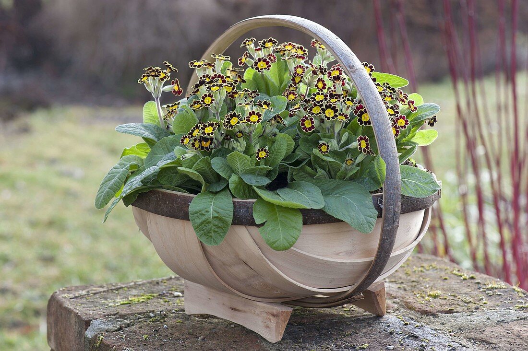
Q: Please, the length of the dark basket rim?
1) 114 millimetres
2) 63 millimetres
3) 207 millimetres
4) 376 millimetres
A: 4
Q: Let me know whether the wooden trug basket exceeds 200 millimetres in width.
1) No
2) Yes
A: 2
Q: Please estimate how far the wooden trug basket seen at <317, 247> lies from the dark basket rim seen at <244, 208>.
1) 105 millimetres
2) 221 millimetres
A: 1
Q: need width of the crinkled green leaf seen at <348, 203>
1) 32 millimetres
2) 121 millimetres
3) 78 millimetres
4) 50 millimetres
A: 4
